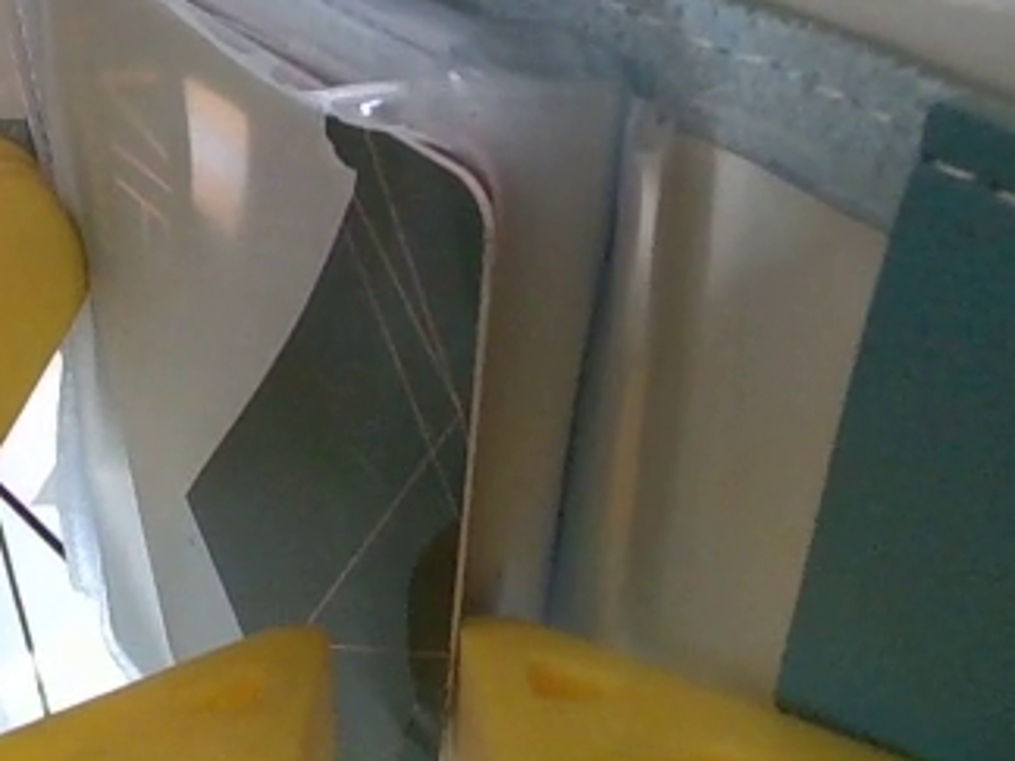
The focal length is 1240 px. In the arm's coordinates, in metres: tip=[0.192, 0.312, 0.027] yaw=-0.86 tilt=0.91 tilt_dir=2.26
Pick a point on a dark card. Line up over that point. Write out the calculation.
Dark card: at (380, 436)
Going straight down, the gripper lands at: (416, 669)
Offset right in the image ≈ -0.004 m
Offset up in the image ≈ 0.020 m
Image right, in the arm's axes = (cos(yaw), sin(yaw)) = (cos(-0.86), sin(-0.86)) = (0.652, -0.758)
Image up, in the arm's axes = (-sin(yaw), cos(yaw)) = (0.758, 0.652)
Move = offset right × image right + offset up × image up = -0.004 × (0.652, -0.758) + 0.020 × (0.758, 0.652) = (0.013, 0.016) m
Target = tip + move = (0.192, 0.312) + (0.013, 0.016) = (0.205, 0.328) m
Length of the move = √(0.013² + 0.016²) = 0.021 m
Already lined up (within 0.02 m)? 0.021 ≥ 0.02, so no
